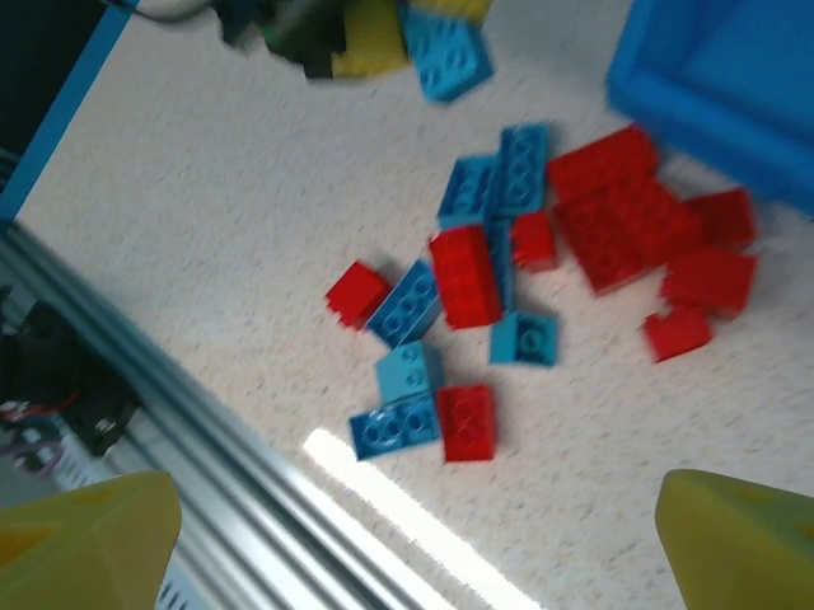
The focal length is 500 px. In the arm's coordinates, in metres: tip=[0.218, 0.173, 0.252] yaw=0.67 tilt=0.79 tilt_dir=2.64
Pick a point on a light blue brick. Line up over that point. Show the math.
Light blue brick: pixel (524, 337)
Going straight down, the gripper lands at: (559, 454)
Offset right in the picture ≈ -0.013 m
Offset up in the picture ≈ 0.072 m
Picture right, in the arm's axes = (cos(yaw), sin(yaw)) = (cos(0.67), sin(0.67)) = (0.784, 0.621)
Picture up, in the arm's axes = (-sin(yaw), cos(yaw)) = (-0.621, 0.784)
Move = offset right * picture right + offset up * picture up = -0.013 * (0.784, 0.621) + 0.072 * (-0.621, 0.784) = (-0.055, 0.048) m
Target = tip + move = (0.218, 0.173) + (-0.055, 0.048) = (0.163, 0.221) m
Length of the move = sqrt((-0.055)^2 + 0.048^2) = 0.073 m
Lined up before the move (within 0.02 m)? 0.073 >= 0.02, so no
